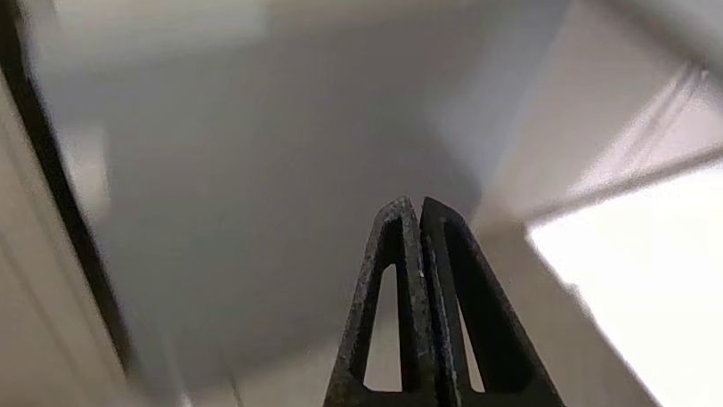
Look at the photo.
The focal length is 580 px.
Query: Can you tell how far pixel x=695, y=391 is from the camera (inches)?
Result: 49.1 inches.
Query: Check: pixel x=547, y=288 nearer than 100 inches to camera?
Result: Yes.
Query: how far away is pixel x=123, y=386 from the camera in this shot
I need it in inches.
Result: 41.5 inches.
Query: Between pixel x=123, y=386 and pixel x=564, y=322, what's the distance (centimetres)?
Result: 94.5 centimetres.
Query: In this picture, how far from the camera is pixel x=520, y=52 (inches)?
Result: 29.2 inches.
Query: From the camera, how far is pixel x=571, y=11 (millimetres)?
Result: 733 millimetres.
